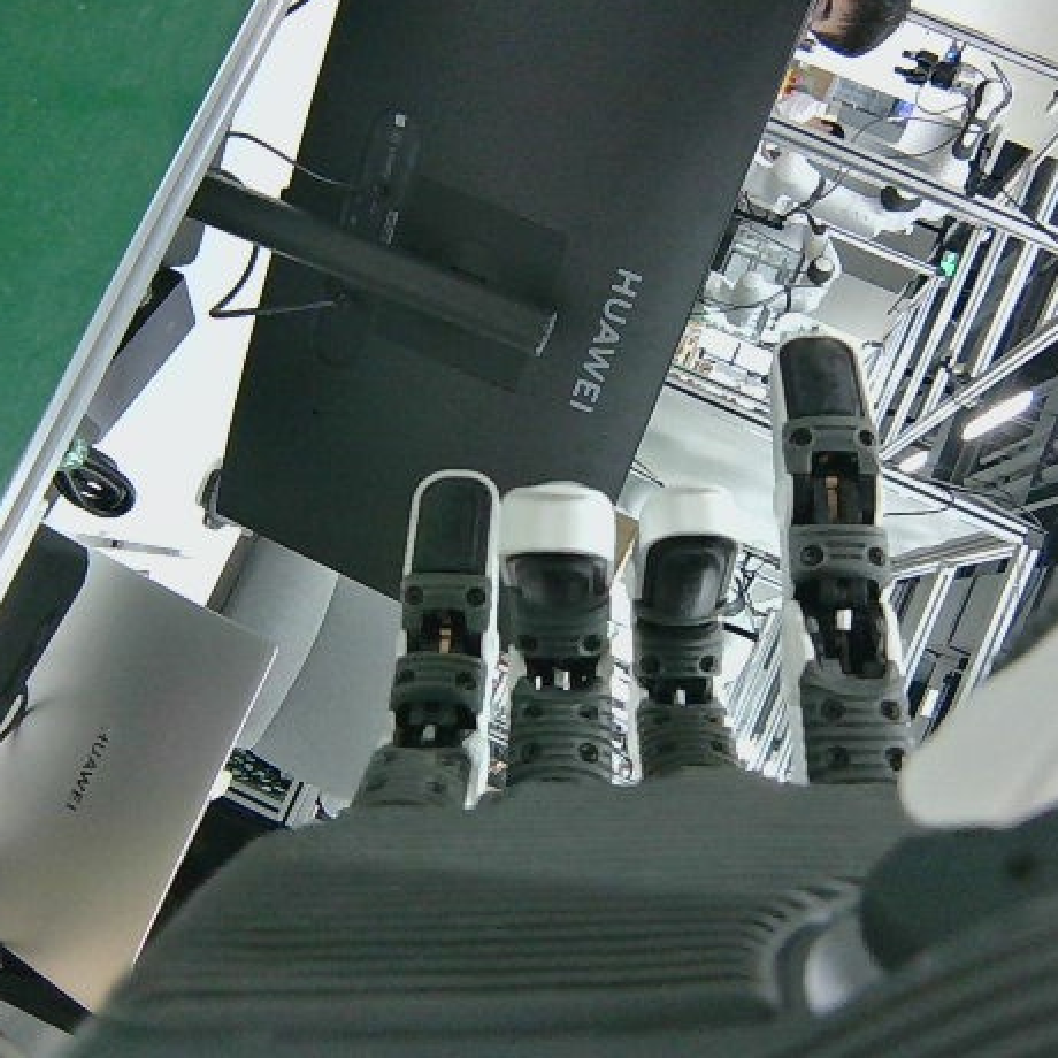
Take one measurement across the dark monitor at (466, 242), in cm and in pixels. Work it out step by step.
Physical size ≈ 31.1 cm
Edges: (292, 184), (687, 316)
Apparent size = √((687 - 292)² + (316 - 184)²) = 416 px
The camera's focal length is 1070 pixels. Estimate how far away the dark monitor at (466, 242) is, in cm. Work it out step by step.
Depth = focal length · physical size / apparent size = 1070 · 31.1 / 416 = 80.0 cm
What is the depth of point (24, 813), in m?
0.869
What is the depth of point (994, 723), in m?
0.082
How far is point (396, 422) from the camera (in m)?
0.825
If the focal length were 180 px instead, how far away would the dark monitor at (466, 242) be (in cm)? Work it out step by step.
Depth = focal length · physical size / apparent size = 180 · 31.1 / 416 = 13.5 cm
